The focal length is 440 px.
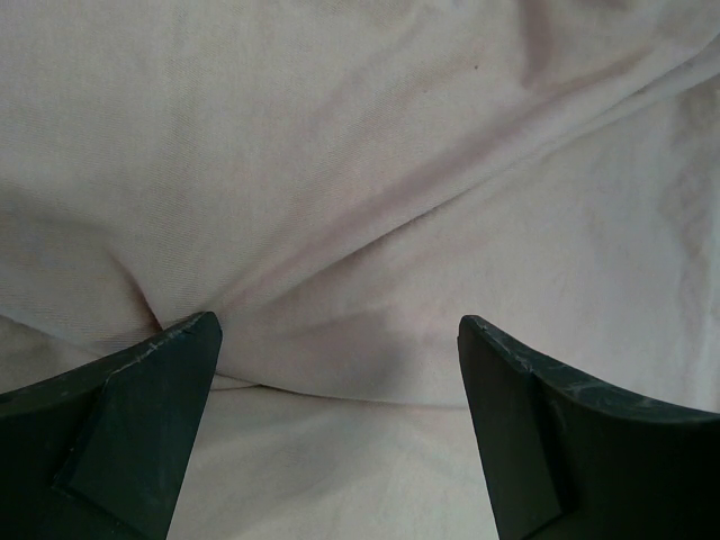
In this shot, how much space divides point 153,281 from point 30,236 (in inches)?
1.40

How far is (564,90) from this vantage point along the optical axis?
21.8 cm

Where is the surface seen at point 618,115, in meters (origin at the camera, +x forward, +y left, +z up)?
(0.239, -0.146, 0.087)

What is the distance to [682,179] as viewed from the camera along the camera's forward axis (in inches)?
10.83

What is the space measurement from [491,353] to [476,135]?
11.9 cm

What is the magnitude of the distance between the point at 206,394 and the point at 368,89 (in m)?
0.12

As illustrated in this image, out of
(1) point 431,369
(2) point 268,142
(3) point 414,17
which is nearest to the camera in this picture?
(2) point 268,142

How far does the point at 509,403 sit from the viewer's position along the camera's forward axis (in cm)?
10.1

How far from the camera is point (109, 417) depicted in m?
0.09

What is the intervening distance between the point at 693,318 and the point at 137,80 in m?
0.36

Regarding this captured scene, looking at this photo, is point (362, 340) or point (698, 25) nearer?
point (362, 340)

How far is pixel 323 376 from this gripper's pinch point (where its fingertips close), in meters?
0.04

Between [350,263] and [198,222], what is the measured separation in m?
0.06

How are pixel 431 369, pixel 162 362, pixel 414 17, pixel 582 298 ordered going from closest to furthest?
1. pixel 162 362
2. pixel 414 17
3. pixel 431 369
4. pixel 582 298

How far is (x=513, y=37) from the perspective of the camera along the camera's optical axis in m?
0.20

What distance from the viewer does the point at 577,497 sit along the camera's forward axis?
71 millimetres

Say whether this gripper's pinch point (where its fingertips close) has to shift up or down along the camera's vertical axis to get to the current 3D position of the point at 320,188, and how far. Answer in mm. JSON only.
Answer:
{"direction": "up", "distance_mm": 49}

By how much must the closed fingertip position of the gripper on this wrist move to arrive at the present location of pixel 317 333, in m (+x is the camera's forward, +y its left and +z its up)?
(0.023, 0.008, -0.006)

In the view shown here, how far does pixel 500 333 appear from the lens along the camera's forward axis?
122mm

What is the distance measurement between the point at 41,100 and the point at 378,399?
158mm

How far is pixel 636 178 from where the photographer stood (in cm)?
25.3

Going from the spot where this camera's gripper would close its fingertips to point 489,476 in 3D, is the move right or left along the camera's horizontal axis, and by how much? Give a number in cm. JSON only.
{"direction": "right", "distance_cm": 4.2}

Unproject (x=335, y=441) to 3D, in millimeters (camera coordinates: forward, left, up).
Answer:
(182, 6, -69)

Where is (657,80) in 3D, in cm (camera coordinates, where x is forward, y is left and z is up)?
(25.2, -17.6, 11.2)

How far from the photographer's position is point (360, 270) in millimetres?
178

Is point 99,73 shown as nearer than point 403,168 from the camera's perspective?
Yes

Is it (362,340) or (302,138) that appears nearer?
(302,138)
